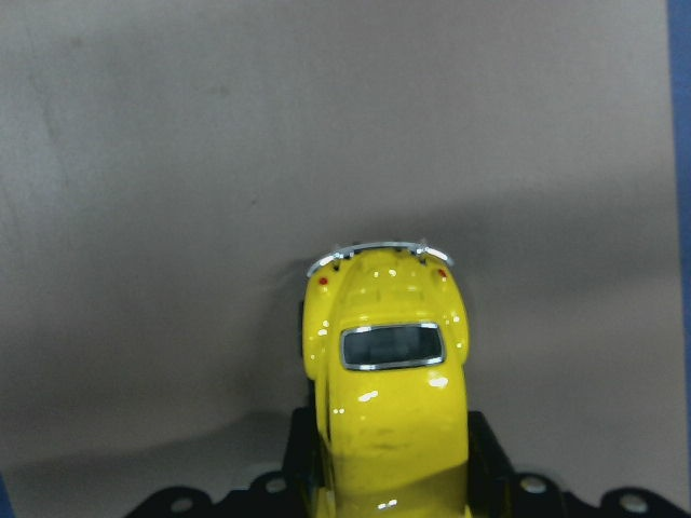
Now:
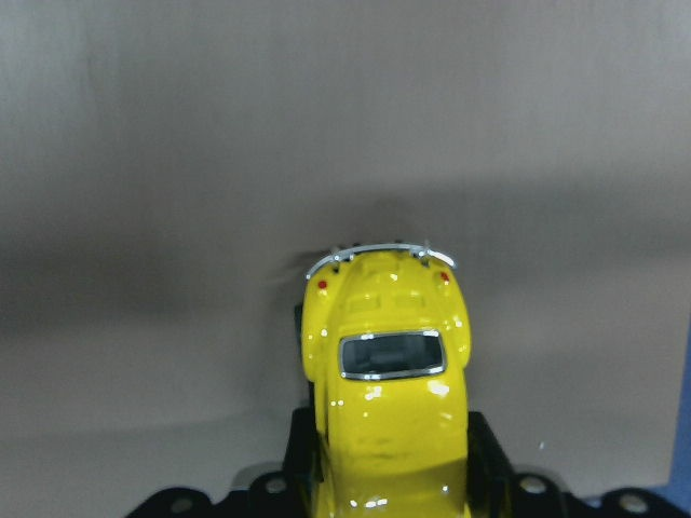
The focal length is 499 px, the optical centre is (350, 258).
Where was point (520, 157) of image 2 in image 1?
[497, 303]
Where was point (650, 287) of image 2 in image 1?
[626, 394]
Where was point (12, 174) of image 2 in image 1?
[72, 370]
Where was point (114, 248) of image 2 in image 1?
[162, 420]
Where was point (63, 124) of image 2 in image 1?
[112, 326]
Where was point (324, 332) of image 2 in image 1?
moved
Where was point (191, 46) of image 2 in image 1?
[214, 252]
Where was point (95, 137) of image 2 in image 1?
[140, 333]
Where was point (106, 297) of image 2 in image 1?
[157, 462]
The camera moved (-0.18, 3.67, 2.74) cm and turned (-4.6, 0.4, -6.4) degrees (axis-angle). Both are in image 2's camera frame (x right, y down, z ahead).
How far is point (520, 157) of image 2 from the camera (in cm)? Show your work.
Same point in image 1: (497, 303)
Lens distortion: small
Corrected for the turn = (497, 303) rotated by (4.6, -0.4, 6.4) degrees = (489, 279)
Parallax in y = 279 − 157 = 122 px
Pixels from centre = 279 − 258 = 21 px
Depth = (focal length × move down − pixels from centre × move ahead) / parallax = (499 × 3.67 − 21 × 2.74) / 122 = (1831.33 − 57.54) / 122 = 1773.79 / 122 = 14.5 cm
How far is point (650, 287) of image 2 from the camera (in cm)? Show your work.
Same point in image 1: (626, 394)
Lens distortion: small
Corrected for the turn = (626, 394) rotated by (4.6, -0.4, 6.4) degrees = (602, 380)
Parallax in y = 380 − 287 = 93 px
Pixels from centre = 380 − 258 = 122 px
Depth = (focal length × move down − pixels from centre × move ahead) / parallax = (499 × 3.67 − 122 × 2.74) / 93 = (1831.33 − 334.28) / 93 = 1497.05 / 93 = 16.1 cm
